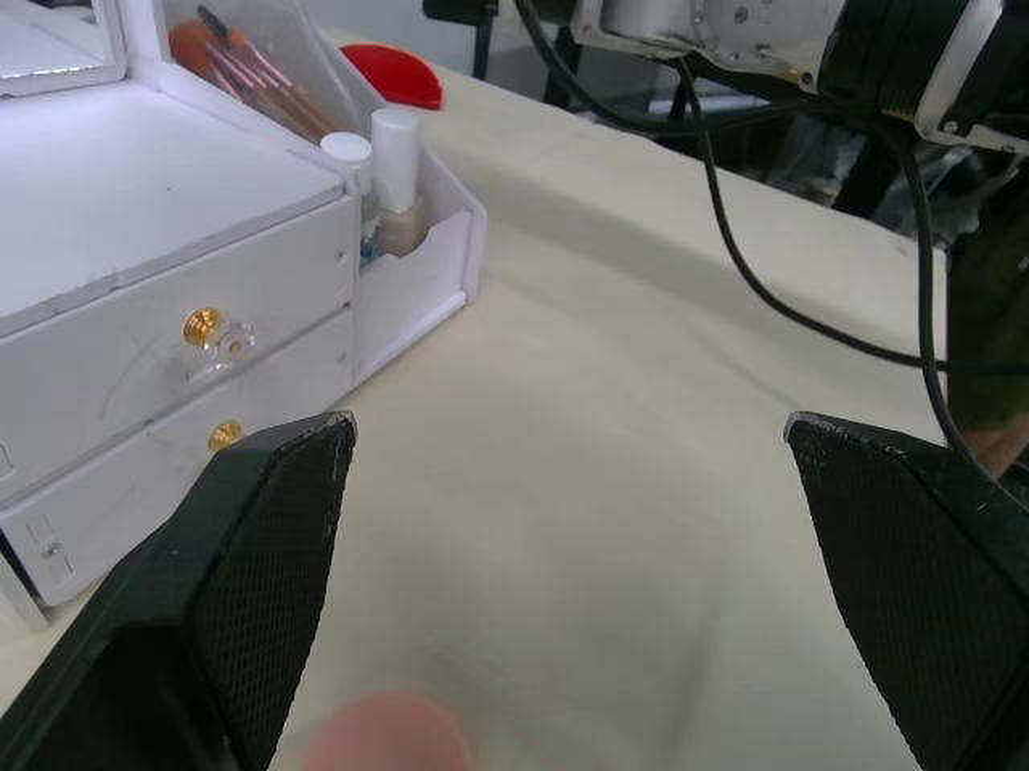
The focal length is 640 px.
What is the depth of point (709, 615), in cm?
27.5
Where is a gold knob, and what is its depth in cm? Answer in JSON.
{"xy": [204, 322], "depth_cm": 21.3}
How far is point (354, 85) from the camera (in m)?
0.376
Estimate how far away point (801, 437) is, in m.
0.100
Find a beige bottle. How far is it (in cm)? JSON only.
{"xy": [394, 127], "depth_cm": 31.7}
